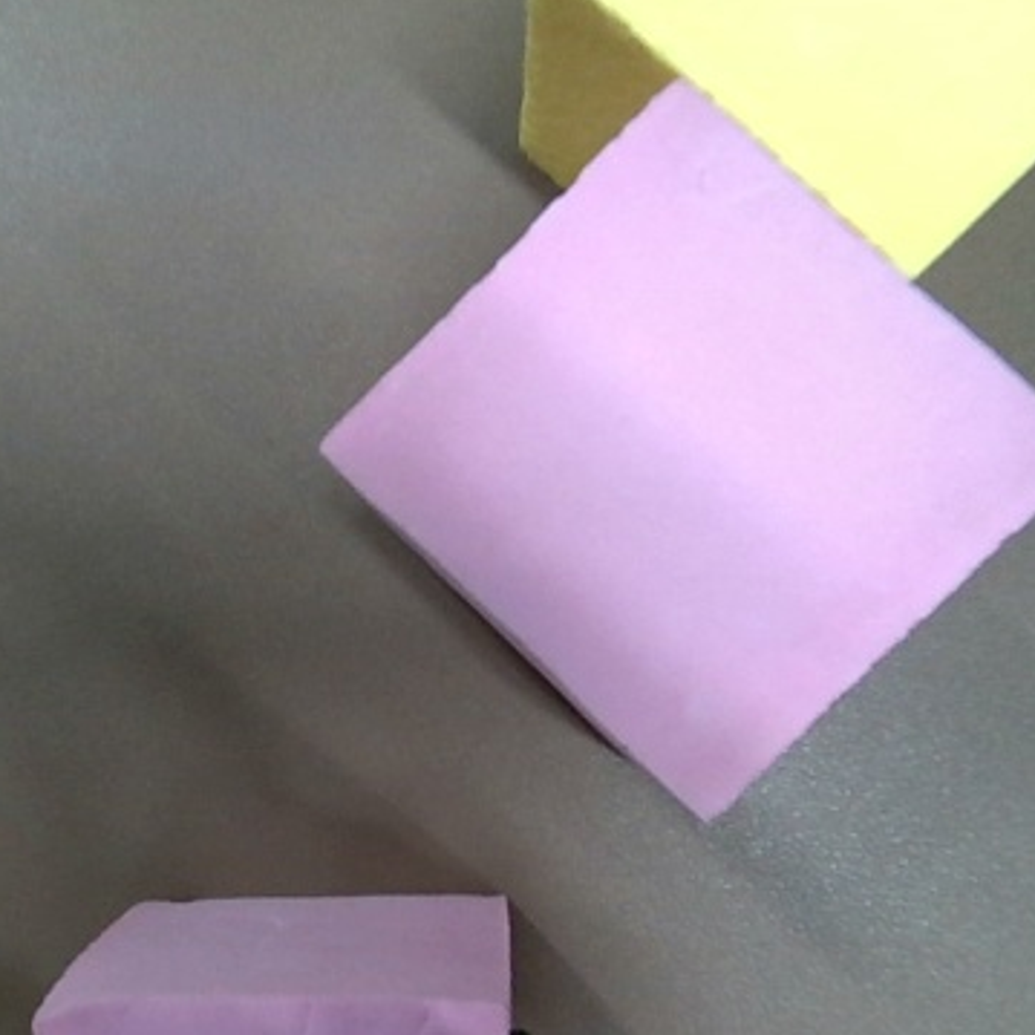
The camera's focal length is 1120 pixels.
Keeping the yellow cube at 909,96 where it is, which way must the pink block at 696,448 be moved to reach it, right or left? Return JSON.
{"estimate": "right"}
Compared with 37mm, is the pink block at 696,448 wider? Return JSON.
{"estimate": true}
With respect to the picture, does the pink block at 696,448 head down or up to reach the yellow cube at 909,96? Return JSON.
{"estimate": "up"}
